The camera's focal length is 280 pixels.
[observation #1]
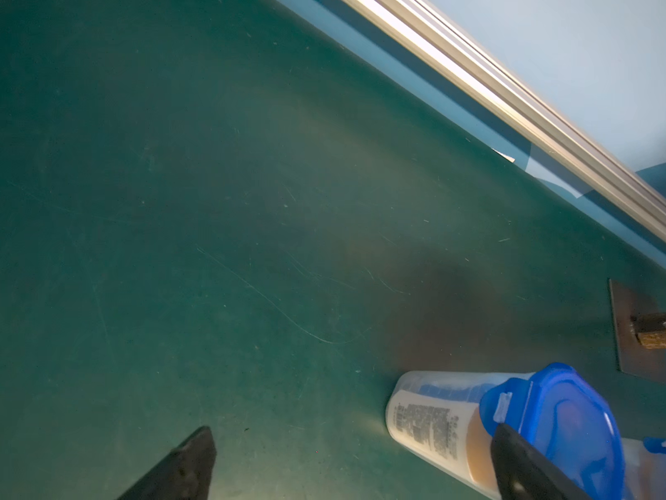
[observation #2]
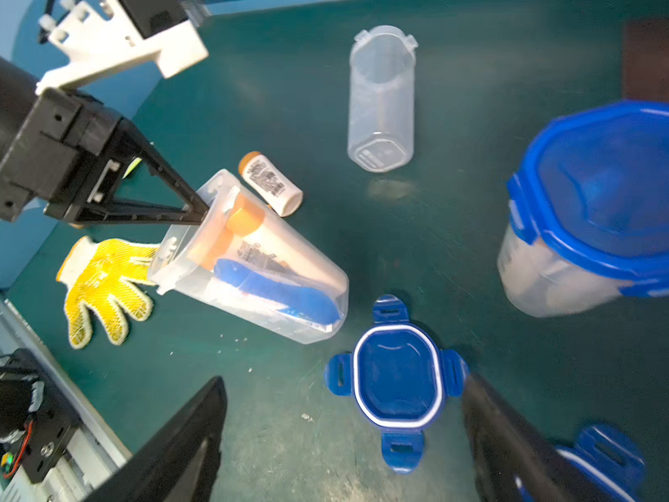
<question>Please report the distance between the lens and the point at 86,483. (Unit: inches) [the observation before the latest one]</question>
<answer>7.0 inches.</answer>
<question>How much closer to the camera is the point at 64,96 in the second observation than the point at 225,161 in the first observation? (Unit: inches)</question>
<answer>5.2 inches.</answer>
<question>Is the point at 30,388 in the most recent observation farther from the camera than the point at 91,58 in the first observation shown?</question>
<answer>Yes.</answer>
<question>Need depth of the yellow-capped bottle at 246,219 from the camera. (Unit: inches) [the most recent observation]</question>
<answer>7.6 inches.</answer>
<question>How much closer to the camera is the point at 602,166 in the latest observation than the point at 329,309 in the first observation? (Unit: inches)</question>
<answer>4.8 inches.</answer>
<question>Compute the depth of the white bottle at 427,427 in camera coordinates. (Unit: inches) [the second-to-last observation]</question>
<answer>7.5 inches.</answer>
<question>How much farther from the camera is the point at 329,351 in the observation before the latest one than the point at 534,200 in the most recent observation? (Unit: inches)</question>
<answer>4.2 inches.</answer>
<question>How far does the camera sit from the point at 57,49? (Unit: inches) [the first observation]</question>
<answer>9.7 inches.</answer>
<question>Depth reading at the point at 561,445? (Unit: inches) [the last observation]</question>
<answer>8.3 inches.</answer>
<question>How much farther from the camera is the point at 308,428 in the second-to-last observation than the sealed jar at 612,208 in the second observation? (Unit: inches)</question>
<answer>3.8 inches.</answer>
